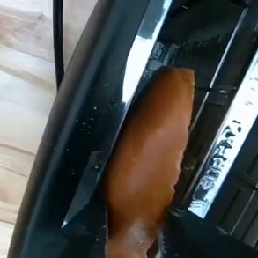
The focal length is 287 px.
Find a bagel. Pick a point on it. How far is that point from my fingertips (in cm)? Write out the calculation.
Where the fingertips would meet: at (134, 209), depth ≈ 10.9 cm
Bagel: at (145, 172), depth ≈ 9.3 cm
Forward = object depth - fingertip depth = 9.3 - 10.9 = -1.6 cm
Right of the fingertips ≈ 0.2 cm
Down from the fingertips ≈ -1.5 cm
Total distance = √(forward² + right² + down²) = √((-1.6)² + 0.2² + (-1.5)²) = 2.2 cm
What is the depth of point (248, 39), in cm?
9.3
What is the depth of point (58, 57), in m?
0.230
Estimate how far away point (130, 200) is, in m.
0.094
